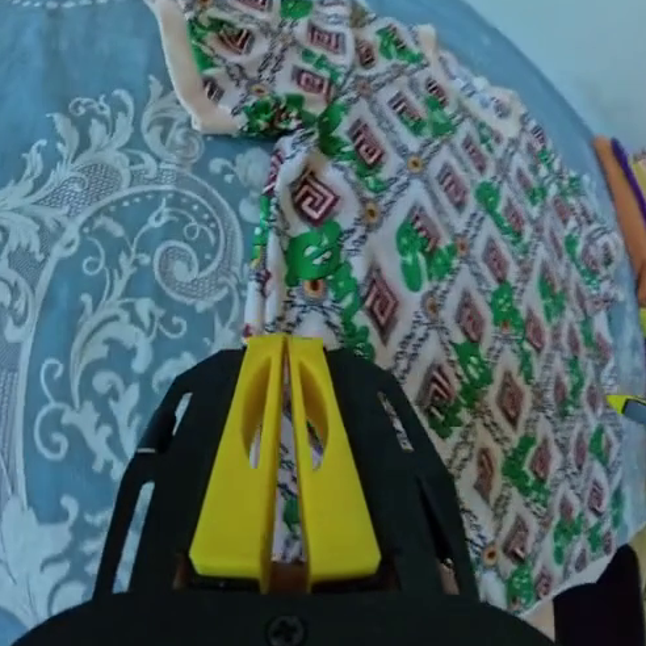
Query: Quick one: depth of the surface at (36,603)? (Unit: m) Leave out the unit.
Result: 0.148
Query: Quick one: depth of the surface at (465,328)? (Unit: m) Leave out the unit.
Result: 0.407
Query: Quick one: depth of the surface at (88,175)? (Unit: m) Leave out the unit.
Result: 0.239
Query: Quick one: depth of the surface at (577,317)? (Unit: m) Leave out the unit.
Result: 0.576
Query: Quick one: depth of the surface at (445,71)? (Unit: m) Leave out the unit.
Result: 0.535
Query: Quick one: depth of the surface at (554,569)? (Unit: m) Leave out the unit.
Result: 0.405
